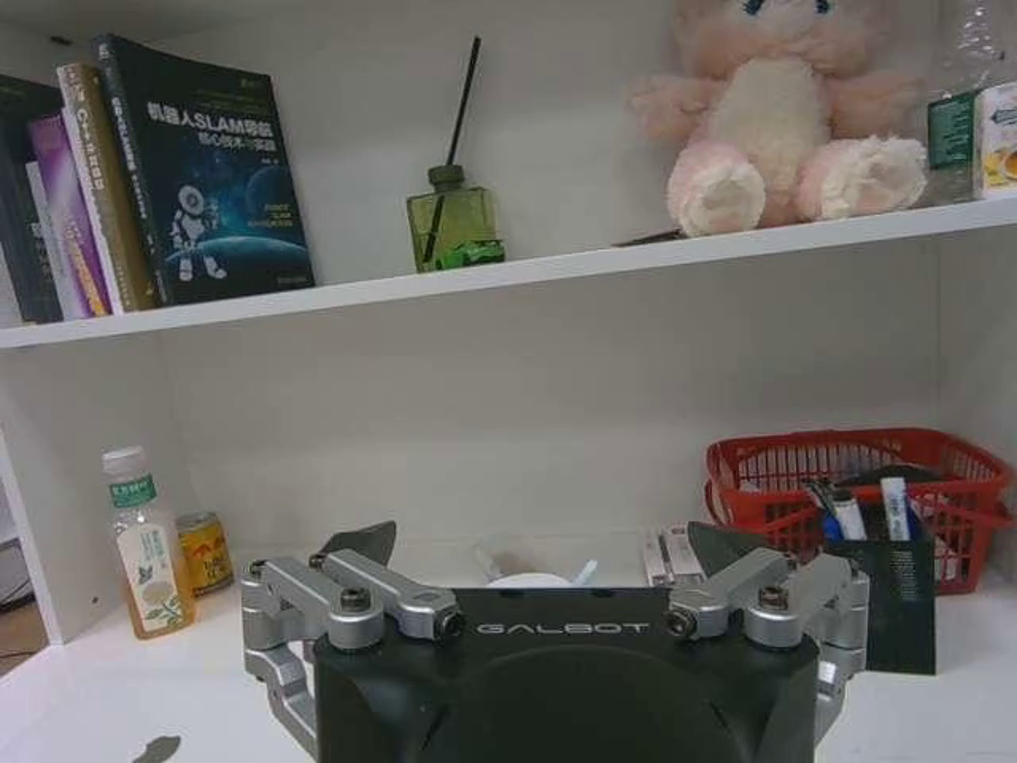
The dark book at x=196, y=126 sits 65.4 cm from the camera.
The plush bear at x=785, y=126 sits 53.8 cm from the camera.
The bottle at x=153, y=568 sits 65.5 cm from the camera.
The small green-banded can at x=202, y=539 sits 73.6 cm from the camera.
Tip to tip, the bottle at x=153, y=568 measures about 20.2 cm.
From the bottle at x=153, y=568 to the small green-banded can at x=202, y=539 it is 8.2 cm.
